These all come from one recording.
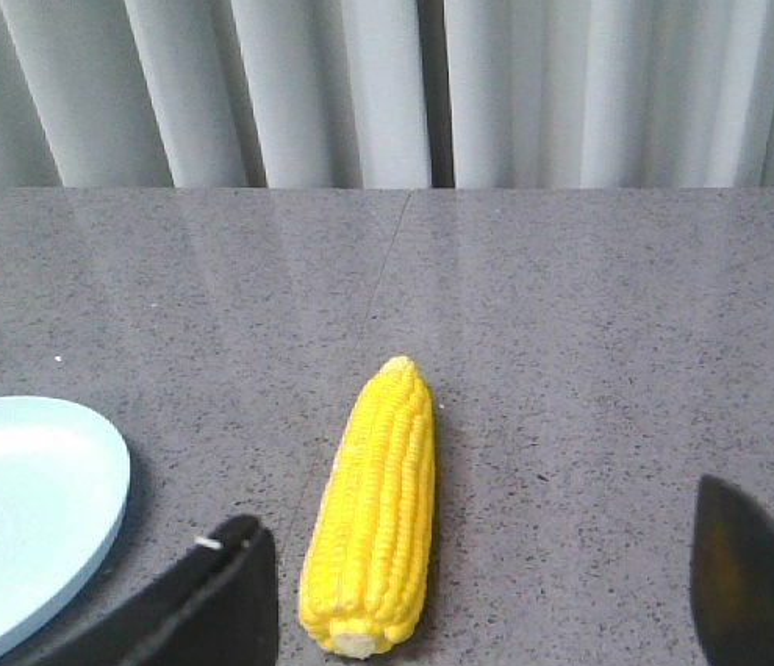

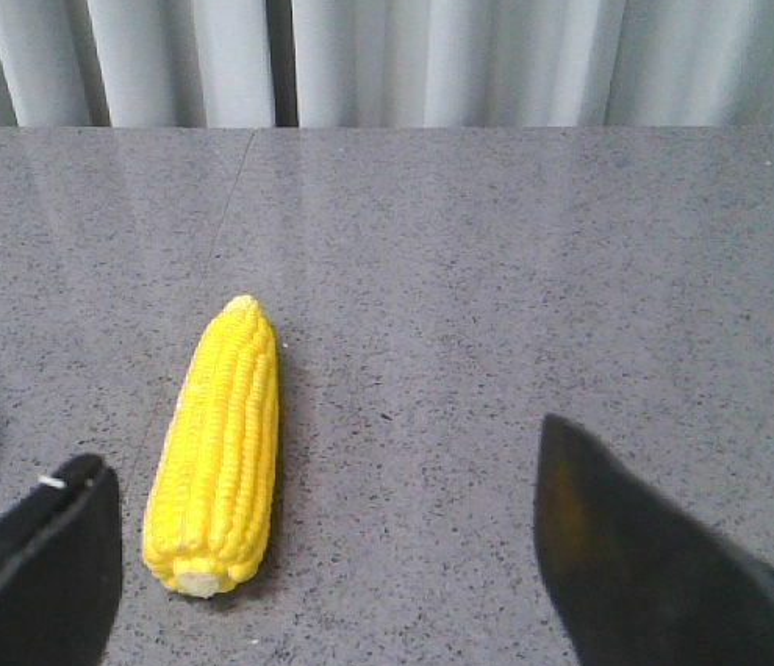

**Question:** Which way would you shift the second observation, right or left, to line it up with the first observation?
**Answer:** Right.

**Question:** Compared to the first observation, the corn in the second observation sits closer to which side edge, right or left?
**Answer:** Left.

